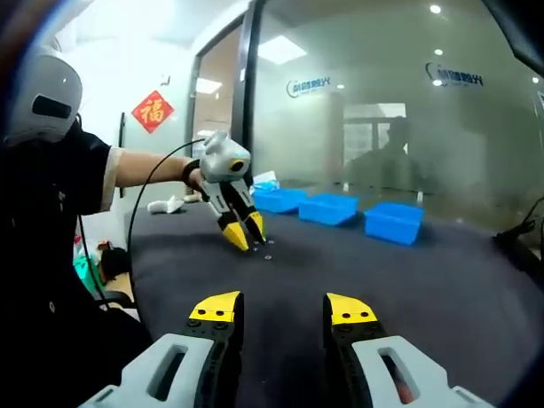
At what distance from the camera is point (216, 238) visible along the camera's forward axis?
0.364 metres

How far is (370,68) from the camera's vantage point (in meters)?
0.513

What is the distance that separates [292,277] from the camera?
229mm

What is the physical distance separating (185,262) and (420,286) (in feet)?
1.099

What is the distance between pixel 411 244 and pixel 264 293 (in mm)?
300

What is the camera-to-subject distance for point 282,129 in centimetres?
87.4

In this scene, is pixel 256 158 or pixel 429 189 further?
pixel 256 158

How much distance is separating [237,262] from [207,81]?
1.891 meters

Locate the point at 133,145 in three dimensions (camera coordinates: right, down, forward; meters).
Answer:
(-1.304, -0.541, 1.344)

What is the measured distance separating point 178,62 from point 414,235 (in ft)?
7.547

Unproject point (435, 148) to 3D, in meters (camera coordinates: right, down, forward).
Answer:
(0.529, -0.187, 0.421)

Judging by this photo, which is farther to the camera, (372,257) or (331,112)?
(331,112)

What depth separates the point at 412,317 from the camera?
124mm

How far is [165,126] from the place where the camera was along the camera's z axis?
4.930ft

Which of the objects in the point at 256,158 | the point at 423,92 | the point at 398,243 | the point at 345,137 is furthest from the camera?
the point at 256,158

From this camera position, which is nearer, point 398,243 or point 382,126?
point 398,243

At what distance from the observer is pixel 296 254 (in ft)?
0.971

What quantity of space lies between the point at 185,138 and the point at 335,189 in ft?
5.184

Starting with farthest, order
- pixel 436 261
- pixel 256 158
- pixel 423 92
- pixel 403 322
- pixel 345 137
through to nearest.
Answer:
pixel 256 158 → pixel 345 137 → pixel 423 92 → pixel 436 261 → pixel 403 322

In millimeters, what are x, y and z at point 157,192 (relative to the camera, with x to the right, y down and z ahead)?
(-1111, -118, 1577)

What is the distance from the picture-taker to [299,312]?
0.534 ft

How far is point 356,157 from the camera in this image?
644mm

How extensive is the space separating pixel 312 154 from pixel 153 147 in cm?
152.0
